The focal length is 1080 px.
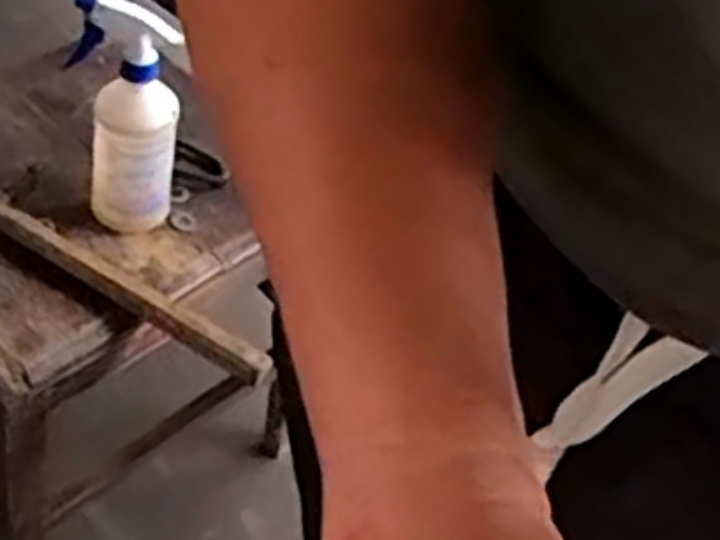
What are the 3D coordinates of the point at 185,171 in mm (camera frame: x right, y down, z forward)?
(-163, -92, 997)

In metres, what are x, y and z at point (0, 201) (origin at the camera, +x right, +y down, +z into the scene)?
(-0.322, -0.064, 0.932)

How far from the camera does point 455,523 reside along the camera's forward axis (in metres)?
0.237

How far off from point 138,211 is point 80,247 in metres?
0.062

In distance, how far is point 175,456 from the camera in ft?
4.226

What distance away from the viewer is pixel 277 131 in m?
0.302

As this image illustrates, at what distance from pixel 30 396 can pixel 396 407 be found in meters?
0.641

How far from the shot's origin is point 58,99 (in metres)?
1.069

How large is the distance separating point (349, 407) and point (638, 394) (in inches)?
10.97

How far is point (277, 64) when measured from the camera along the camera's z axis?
305 millimetres

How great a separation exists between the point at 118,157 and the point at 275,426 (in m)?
0.556

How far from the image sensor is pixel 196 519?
1.256 metres

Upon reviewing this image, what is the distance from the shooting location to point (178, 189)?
100.4cm

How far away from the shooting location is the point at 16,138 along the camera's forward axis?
102.0 cm

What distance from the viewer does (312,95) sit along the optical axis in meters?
0.301

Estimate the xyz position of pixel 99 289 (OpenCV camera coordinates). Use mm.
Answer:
(-226, 16, 919)

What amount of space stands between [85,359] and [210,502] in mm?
457
